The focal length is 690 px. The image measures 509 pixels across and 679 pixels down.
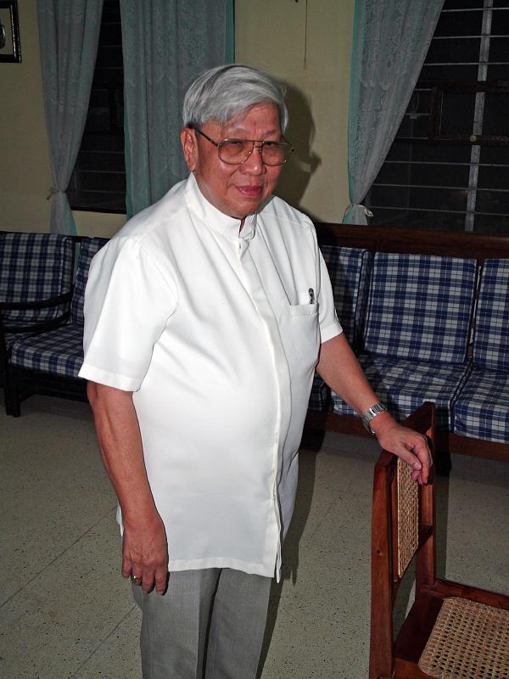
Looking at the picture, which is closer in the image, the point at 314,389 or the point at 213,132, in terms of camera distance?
the point at 213,132

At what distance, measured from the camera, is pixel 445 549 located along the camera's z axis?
258cm

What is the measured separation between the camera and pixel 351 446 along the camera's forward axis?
11.3 feet

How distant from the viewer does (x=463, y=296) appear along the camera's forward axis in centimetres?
330

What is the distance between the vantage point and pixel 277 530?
1.41 meters

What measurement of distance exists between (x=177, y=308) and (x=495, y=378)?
2.30 m

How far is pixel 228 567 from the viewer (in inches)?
56.1

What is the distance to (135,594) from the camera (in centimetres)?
146

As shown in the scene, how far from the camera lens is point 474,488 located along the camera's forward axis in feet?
9.92

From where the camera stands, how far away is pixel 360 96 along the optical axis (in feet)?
12.4

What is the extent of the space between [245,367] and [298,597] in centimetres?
134

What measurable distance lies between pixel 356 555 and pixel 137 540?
146 centimetres

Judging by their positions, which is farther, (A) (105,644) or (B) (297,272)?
(A) (105,644)

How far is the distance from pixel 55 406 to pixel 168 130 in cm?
180

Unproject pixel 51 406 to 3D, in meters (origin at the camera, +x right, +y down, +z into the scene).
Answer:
(-1.16, 0.38, 3.95)

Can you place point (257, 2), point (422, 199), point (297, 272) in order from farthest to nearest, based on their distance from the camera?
point (422, 199)
point (257, 2)
point (297, 272)

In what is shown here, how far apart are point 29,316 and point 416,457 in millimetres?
3224

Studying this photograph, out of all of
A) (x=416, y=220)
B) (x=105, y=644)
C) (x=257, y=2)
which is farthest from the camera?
(x=416, y=220)

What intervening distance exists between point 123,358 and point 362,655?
1388mm

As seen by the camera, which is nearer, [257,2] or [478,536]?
[478,536]

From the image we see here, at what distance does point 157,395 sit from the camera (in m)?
1.24

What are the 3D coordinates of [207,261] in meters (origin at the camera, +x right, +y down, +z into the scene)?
(-0.09, -0.14, 1.27)

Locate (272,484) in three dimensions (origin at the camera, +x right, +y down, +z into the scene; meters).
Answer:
(0.04, 0.29, 1.37)
